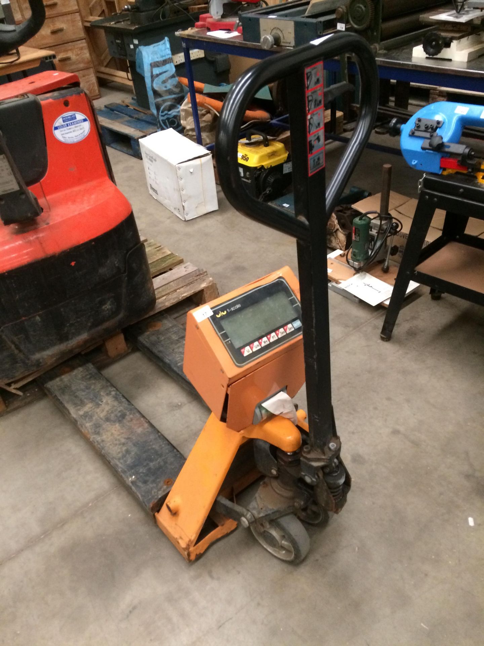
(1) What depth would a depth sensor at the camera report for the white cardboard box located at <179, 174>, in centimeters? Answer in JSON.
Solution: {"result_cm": 336}
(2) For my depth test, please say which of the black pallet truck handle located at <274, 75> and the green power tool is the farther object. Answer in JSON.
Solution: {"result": "green power tool"}
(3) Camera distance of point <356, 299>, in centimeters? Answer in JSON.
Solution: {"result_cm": 284}
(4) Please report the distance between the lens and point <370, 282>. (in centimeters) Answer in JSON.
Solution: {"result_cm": 290}
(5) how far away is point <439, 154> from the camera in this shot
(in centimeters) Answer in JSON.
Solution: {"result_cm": 228}
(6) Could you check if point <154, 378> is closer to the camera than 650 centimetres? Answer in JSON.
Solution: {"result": true}
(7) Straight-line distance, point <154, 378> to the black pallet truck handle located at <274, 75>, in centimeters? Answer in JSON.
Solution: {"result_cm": 147}
